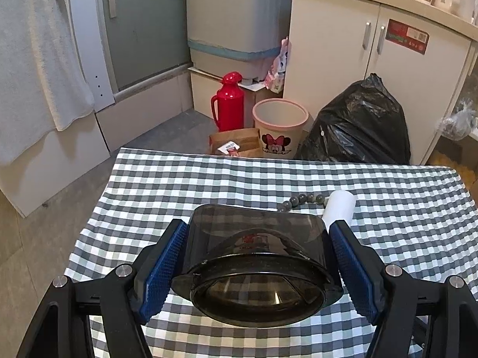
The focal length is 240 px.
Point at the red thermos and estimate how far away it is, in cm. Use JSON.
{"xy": [228, 101], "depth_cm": 96.8}
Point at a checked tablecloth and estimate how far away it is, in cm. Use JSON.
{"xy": [403, 206], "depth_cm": 28.7}
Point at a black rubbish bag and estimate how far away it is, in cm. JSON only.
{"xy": [360, 124], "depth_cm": 75.4}
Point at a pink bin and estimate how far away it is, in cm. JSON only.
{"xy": [281, 128], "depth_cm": 92.6}
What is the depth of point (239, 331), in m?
0.17
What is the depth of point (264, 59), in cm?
100.1
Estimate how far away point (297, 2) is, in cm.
77.5
